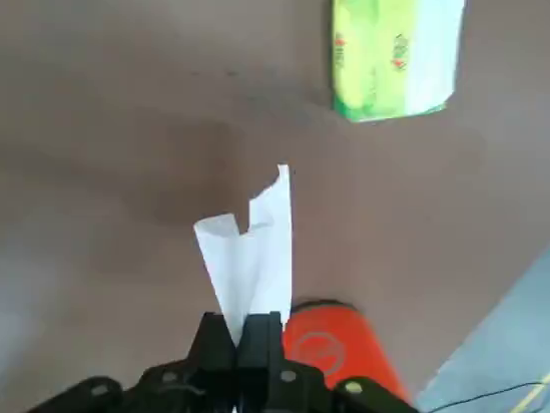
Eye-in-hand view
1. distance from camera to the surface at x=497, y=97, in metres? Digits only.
0.457
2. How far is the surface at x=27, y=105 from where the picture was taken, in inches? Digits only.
13.8
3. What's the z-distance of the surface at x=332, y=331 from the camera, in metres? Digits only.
0.494
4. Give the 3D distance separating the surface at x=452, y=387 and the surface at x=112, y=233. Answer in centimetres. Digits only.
217.5
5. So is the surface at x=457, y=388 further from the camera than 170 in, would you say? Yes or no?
No
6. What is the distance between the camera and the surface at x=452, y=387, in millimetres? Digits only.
2046
